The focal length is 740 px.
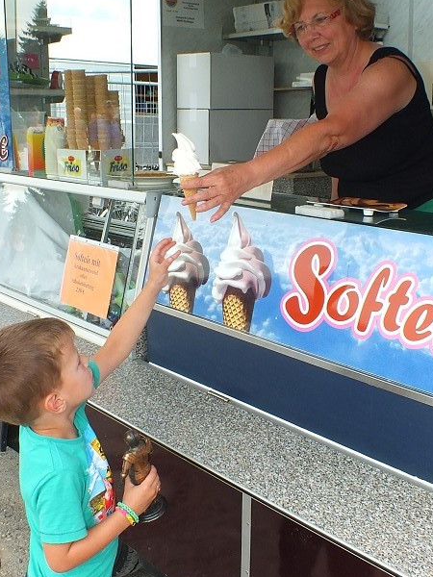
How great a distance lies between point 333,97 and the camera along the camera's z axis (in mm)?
2476

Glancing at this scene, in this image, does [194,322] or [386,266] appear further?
[194,322]

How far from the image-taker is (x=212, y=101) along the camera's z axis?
22.2 feet

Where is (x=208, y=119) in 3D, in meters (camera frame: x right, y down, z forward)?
(-0.07, -1.56, 6.82)

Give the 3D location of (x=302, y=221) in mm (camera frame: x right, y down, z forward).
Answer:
(253, -197, 2170)

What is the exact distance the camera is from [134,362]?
2.76m

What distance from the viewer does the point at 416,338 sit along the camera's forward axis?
183cm

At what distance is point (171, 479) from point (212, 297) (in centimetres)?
60

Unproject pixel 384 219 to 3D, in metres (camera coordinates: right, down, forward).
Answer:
(0.46, -0.19, 2.01)

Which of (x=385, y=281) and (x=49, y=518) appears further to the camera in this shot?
(x=385, y=281)

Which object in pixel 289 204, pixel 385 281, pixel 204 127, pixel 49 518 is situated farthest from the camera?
pixel 204 127

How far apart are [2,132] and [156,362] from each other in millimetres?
1992

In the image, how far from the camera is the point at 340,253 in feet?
6.73

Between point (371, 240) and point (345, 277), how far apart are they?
125 mm

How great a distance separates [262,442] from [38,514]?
0.69 m

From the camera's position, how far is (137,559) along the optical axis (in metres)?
2.81

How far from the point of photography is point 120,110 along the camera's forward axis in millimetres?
3292

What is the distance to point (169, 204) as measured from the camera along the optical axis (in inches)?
106

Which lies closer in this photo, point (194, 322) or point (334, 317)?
point (334, 317)

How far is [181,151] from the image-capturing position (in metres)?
1.97

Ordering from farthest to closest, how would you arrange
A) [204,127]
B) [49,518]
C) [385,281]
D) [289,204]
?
[204,127] > [289,204] > [385,281] > [49,518]

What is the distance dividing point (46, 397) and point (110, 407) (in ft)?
2.49

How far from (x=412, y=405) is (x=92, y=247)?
67.4 inches
